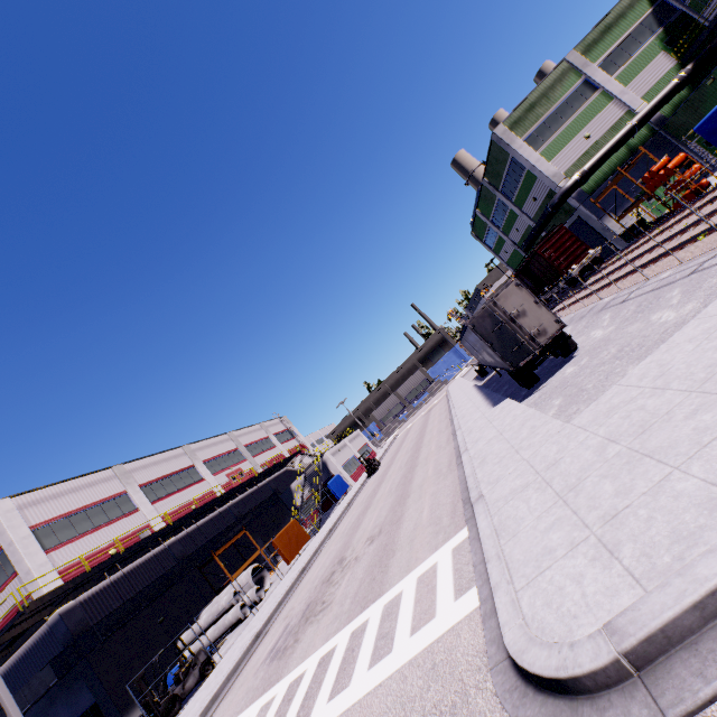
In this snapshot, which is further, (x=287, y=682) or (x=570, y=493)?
(x=287, y=682)

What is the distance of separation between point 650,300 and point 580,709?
13179 mm

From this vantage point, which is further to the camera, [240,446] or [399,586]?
[240,446]

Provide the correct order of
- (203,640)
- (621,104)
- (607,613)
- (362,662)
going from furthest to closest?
(621,104) > (203,640) > (362,662) > (607,613)

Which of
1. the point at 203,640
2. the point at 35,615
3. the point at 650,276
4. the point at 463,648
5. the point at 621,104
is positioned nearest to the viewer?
the point at 463,648

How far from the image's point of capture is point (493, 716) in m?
3.80

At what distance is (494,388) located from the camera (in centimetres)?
2370

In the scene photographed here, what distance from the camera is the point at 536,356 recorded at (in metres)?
15.2

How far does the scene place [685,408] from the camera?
5176mm

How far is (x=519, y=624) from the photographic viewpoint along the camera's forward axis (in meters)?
4.15

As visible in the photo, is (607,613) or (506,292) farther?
(506,292)

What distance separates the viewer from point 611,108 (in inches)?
1174

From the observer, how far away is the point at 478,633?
5027mm

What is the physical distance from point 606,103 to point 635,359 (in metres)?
32.4

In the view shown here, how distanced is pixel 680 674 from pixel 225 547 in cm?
3236

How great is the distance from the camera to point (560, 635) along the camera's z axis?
143 inches

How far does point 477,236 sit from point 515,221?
13.6m

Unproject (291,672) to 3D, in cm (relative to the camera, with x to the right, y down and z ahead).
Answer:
(-170, 802, 915)

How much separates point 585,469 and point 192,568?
96.1 feet

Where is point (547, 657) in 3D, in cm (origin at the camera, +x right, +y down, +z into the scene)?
(185, 293, 352)

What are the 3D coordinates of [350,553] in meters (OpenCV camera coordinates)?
(-0.35, 8.24, 15.12)

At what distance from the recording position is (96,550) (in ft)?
77.9

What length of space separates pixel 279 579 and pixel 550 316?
23.3 meters
